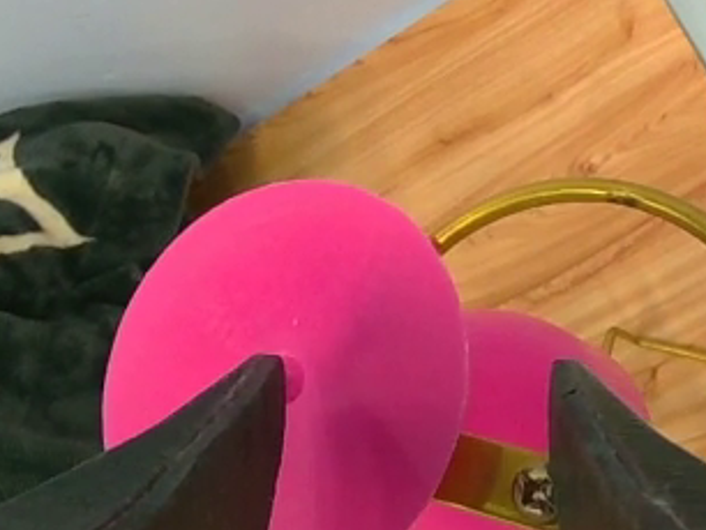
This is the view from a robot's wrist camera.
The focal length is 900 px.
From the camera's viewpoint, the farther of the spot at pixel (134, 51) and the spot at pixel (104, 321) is the spot at pixel (134, 51).
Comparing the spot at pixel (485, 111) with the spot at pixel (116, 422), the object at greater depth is the spot at pixel (485, 111).
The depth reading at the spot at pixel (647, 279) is 18.6 inches.
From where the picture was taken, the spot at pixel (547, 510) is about 5.7 inches away.
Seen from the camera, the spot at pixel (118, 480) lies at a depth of 3.7 inches.
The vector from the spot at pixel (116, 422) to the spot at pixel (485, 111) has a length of 16.4 inches.
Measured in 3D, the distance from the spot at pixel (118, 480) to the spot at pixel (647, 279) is 16.6 inches.
